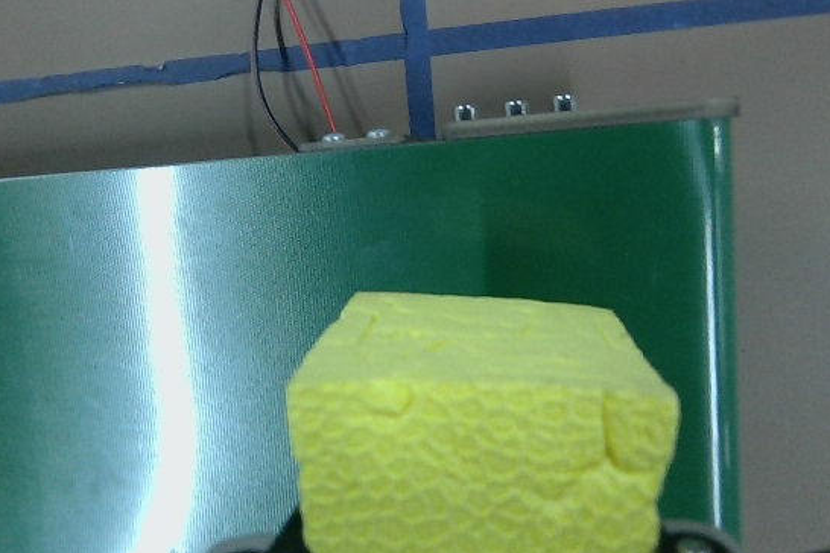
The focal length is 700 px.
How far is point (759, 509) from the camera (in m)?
0.260
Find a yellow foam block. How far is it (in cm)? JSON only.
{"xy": [485, 442], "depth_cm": 11.2}
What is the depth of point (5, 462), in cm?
23.7
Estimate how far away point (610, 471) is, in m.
0.111
